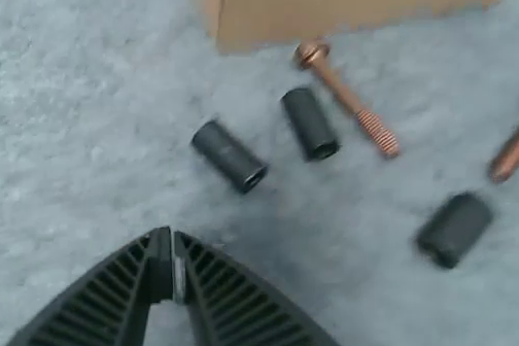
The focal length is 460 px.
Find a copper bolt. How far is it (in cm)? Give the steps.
Pixel: (312, 53)
Edge pixels: (303, 43), (397, 145)
Apparent size = sqrt((397 - 303)^2 + (145 - 43)^2) = 139 px
Actual size ≈ 7.1 cm
Distance = focal length * actual size / apparent size = 460 * 7.1 / 139 = 23.5 cm
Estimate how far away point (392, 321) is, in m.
0.190
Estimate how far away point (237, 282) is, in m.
0.111
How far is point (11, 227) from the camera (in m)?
0.202
